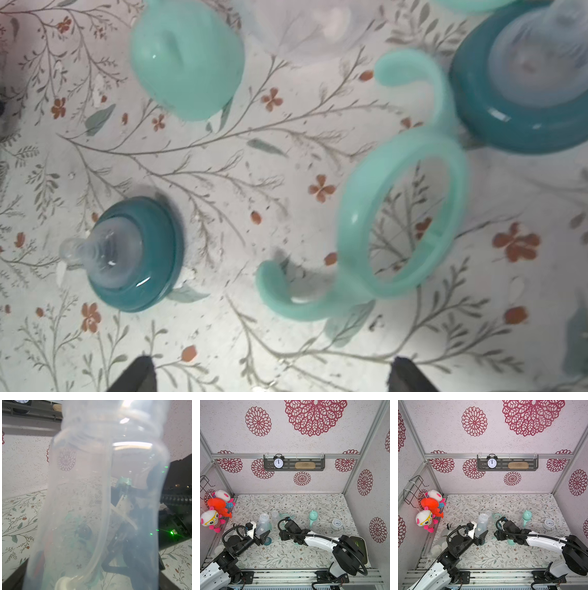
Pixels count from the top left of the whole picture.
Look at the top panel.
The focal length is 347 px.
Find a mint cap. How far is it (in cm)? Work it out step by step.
Position in the image: (188, 59)
Edges: (129, 40), (242, 76)
Size in the image = √((242 - 129)² + (76 - 40)²) = 119 px
True size ≈ 6.9 cm
Depth = focal length × true size / size in the image = 347 × 6.9 / 119 = 20.1 cm
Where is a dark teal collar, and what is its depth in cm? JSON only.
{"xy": [540, 77], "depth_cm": 14.2}
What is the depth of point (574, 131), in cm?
14.3
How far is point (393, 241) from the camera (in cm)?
17.5
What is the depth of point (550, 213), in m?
0.153
